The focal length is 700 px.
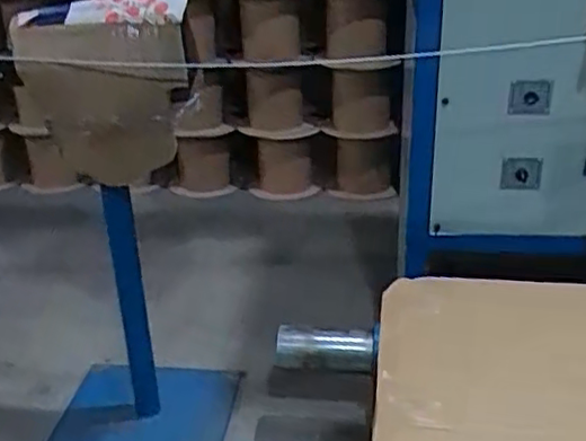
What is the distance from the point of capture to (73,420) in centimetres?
177.7

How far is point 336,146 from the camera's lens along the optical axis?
9.621 feet

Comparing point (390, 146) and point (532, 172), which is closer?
point (532, 172)

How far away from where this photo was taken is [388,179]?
295.2 centimetres

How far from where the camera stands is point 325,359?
167.6cm

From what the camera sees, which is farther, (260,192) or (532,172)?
(260,192)

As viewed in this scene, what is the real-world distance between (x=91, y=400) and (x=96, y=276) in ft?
1.784

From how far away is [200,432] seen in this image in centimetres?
176.6

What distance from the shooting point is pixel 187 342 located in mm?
2125

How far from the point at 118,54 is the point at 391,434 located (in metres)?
0.865

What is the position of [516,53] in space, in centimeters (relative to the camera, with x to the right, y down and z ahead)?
(44.1, -32.9, 140.7)

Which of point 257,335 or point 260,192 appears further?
point 260,192

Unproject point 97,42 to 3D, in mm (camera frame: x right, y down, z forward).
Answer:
(-355, -323, 1279)

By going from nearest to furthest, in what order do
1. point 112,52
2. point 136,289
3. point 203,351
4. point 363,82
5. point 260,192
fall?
point 112,52
point 136,289
point 203,351
point 363,82
point 260,192

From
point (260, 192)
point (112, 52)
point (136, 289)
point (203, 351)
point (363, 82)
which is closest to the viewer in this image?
point (112, 52)

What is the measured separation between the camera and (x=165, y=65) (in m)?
1.305

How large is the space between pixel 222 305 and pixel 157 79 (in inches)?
42.05

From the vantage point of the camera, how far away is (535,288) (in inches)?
40.16

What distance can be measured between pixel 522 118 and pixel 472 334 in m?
0.842

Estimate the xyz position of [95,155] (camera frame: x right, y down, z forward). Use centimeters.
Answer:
(-39.7, -13.1, 140.7)

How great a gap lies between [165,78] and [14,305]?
4.339ft

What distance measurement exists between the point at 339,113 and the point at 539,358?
208.5 cm

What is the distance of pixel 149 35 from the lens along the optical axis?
1272mm
